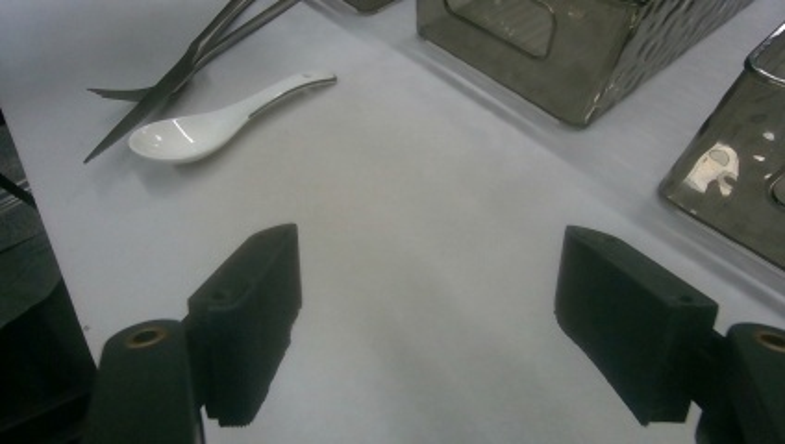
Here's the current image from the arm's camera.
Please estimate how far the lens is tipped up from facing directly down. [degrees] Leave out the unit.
34
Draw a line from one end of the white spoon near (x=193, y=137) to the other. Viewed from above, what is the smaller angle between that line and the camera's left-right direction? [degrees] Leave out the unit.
38
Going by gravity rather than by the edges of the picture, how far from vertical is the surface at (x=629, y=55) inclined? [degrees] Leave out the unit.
1
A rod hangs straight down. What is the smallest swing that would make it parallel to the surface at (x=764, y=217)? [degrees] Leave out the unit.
0
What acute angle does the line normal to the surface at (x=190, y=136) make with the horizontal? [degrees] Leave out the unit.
63
